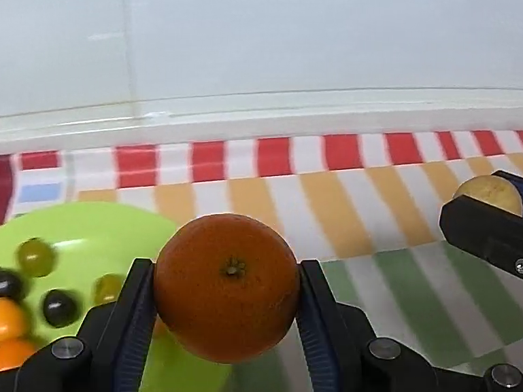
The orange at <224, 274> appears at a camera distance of 10.2 centimetres.
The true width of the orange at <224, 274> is 3.9 centimetres.
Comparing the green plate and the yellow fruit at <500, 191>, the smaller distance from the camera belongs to the yellow fruit.
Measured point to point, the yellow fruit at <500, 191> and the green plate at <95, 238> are 28.1 centimetres apart.
